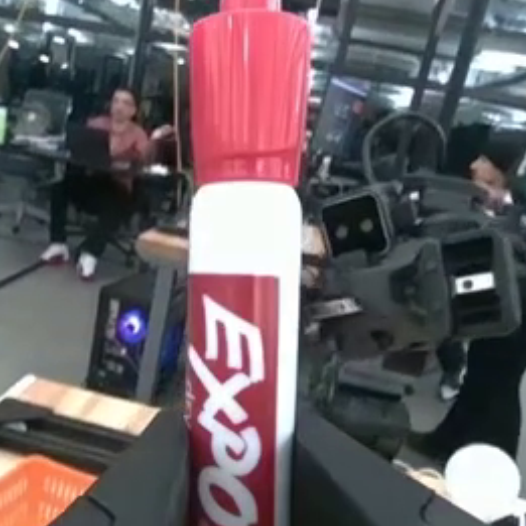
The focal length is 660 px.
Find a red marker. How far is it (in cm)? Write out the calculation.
Pixel: (250, 43)
Endpoints: (190, 336), (297, 338)
Span in pixels = sqrt((297 - 190)**2 + (338 - 336)**2) = 107 px
True span ~ 1.5 cm
Depth = focal length * true span / span in pixels = 660 * 1.5 / 107 = 9.3 cm
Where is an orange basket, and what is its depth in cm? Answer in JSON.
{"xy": [9, 510], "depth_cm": 55.8}
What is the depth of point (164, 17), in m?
4.45
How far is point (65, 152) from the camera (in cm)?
419.3
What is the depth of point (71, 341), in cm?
340.9
